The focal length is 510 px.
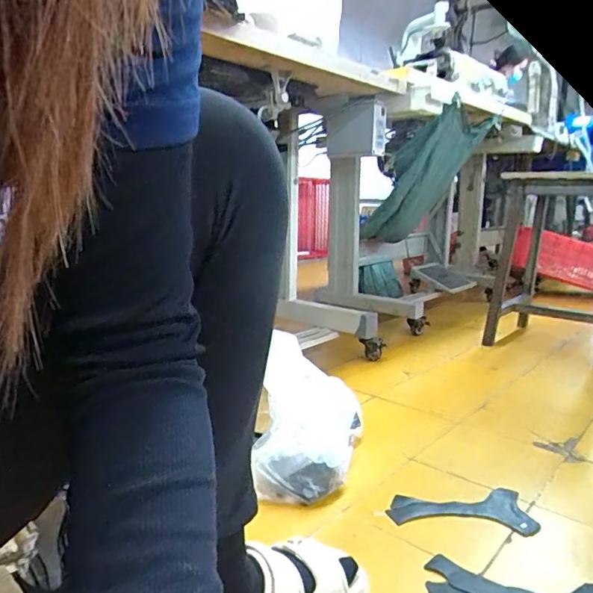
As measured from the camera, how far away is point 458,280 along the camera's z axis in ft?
6.518

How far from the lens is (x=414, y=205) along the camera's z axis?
5.438 ft

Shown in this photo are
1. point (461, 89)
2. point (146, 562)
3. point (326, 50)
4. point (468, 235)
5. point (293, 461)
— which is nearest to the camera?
point (146, 562)

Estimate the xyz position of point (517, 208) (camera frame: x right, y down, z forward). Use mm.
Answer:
(944, -375, 2165)

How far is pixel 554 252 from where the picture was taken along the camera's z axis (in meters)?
1.900

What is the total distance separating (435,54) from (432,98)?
15.61 inches

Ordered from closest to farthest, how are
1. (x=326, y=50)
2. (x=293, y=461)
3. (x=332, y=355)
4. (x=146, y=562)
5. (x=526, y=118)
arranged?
(x=146, y=562), (x=293, y=461), (x=326, y=50), (x=332, y=355), (x=526, y=118)

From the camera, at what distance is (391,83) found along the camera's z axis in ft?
3.993

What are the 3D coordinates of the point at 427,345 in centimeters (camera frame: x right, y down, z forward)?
(37.9, 14.1, 146.4)

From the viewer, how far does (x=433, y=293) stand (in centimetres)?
179.0

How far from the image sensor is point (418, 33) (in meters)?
1.680

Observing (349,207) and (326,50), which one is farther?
(349,207)

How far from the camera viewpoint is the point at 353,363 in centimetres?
134.5

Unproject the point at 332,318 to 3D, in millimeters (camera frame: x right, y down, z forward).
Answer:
(100, 61, 1397)

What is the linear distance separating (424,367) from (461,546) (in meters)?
0.742

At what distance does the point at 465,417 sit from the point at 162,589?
1.006 m

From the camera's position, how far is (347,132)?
1349 millimetres

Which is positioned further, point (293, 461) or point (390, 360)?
point (390, 360)

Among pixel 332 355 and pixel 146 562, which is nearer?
pixel 146 562

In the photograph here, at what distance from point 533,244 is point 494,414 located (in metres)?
0.853

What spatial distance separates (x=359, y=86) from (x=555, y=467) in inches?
38.37

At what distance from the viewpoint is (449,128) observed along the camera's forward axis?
155.4 cm

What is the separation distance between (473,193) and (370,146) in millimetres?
1035
